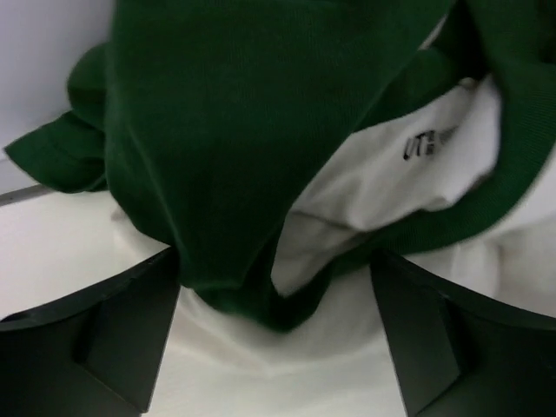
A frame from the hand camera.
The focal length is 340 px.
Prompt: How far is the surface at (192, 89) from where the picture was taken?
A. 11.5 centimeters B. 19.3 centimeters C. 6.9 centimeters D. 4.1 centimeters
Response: A

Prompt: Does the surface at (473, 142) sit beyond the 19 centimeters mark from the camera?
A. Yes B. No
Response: B

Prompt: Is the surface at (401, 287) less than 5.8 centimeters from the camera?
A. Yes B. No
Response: B

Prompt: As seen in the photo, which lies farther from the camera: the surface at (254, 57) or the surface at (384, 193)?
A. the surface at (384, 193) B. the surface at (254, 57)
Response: A

